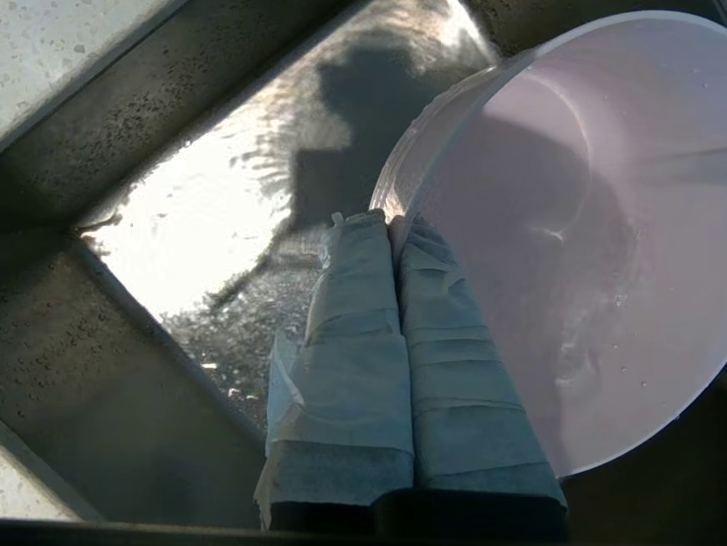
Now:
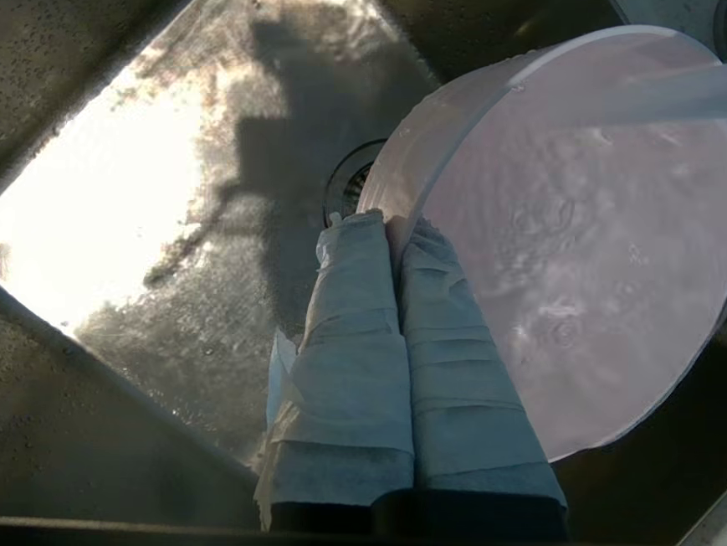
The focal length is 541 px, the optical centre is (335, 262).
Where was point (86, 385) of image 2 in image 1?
[178, 378]
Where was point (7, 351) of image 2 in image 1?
[117, 336]
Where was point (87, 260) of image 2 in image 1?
[195, 262]
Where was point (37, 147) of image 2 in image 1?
[168, 154]
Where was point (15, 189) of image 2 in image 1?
[143, 189]
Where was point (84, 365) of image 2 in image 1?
[177, 360]
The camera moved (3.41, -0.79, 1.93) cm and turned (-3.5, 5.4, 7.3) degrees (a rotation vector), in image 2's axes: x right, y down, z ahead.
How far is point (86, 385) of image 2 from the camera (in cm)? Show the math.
In image 1: (178, 378)
Lens distortion: small
Without the rotation = (178, 378) rotated by (3.5, -5.4, -7.3) degrees = (138, 369)
Shift in x = 138 − 86 = 52 px
Pixels from centre = 138 − 335 = -197 px
Depth = (focal length × move right − pixels from centre × move ahead) ÷ shift = (541 × 3.41 − (-197) × 1.93) ÷ 52 = (1844.81 − (-380.21)) ÷ 52 = 2225.02 ÷ 52 = 42.8 cm
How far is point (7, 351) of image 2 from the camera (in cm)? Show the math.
In image 1: (117, 336)
Lens distortion: small
Without the rotation = (117, 336) rotated by (3.5, -5.4, -7.3) degrees = (67, 336)
Shift in x = 67 − 7 = 60 px
Pixels from centre = 67 − 335 = -268 px
Depth = (focal length × move right − pixels from centre × move ahead) ÷ shift = (541 × 3.41 − (-268) × 1.93) ÷ 60 = (1844.81 − (-517.24)) ÷ 60 = 2362.05 ÷ 60 = 39.4 cm
